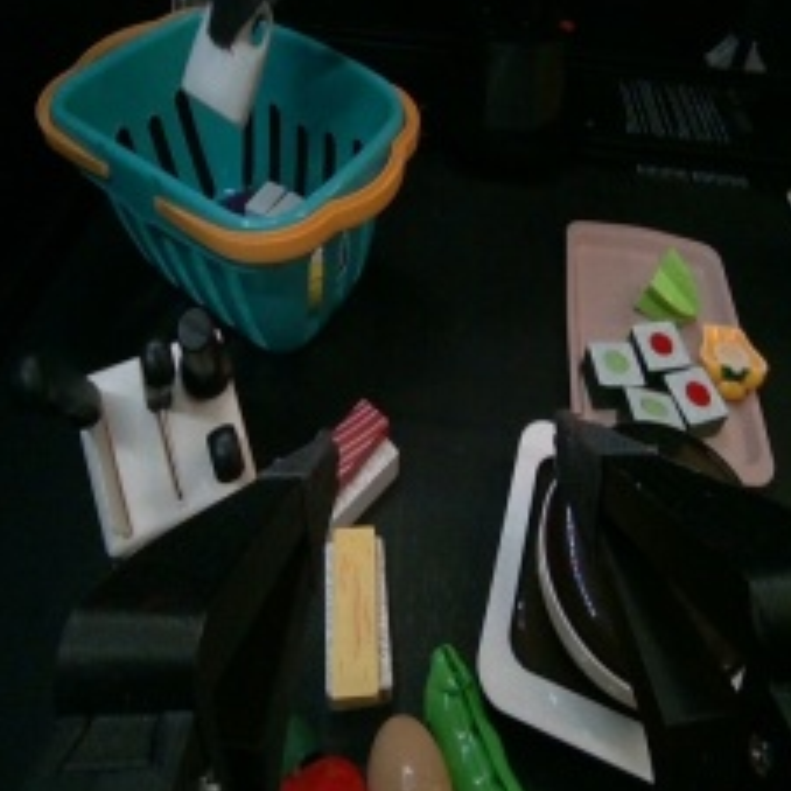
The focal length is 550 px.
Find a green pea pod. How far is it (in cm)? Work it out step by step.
Location: (470, 743)
Edge pixels: (440, 744), (488, 723)
Span in pixels = √((488 - 440)² + (744 - 723)²) = 52 px
Actual span ≈ 2.4 cm
Depth = focal length · actual span / span in pixels = 550 · 2.4 / 52 = 25.4 cm
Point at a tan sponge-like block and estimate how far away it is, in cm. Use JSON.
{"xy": [355, 610], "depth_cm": 29.5}
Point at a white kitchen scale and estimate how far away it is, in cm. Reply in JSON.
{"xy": [498, 652], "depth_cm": 28.2}
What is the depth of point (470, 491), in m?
0.355
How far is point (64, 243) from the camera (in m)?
0.458
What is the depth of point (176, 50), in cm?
46.0
